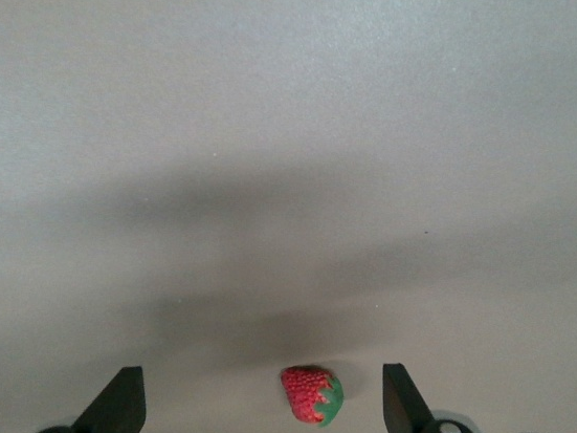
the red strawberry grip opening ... 0.03 m
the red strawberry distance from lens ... 0.23 m
